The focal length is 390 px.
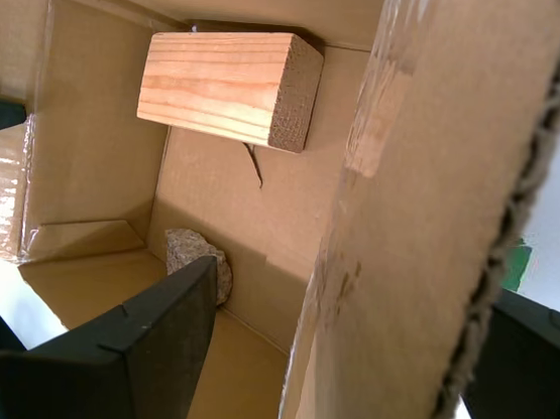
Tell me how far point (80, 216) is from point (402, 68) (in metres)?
0.28

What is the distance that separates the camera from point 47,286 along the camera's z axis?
26.3 centimetres

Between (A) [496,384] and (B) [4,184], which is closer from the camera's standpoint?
(A) [496,384]

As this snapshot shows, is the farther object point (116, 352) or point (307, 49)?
point (307, 49)

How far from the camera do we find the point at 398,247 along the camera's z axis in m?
0.06

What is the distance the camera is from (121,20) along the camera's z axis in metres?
0.27

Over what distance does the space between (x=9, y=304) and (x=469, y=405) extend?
2.145 feet

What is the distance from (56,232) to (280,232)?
0.16 metres

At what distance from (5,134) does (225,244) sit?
6.09 inches

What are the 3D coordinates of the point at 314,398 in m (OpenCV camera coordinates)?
(0.008, 0.041, 0.087)

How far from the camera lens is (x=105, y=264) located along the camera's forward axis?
0.31m

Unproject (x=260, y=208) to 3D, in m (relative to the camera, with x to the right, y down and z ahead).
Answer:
(-0.013, 0.000, 0.265)

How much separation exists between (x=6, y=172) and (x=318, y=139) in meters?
0.20

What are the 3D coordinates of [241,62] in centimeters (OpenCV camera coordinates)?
(-2.1, -8.1, 21.8)

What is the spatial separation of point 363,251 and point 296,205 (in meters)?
0.18

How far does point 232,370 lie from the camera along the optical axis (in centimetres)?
23.2

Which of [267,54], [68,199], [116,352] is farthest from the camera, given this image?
[68,199]

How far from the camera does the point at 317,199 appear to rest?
237 millimetres

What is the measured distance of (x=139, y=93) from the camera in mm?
293

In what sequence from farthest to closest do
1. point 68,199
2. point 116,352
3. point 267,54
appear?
point 68,199
point 267,54
point 116,352

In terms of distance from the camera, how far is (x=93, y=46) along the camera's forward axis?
0.26 metres

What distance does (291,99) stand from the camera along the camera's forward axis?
214mm

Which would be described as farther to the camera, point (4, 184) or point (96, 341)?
point (4, 184)
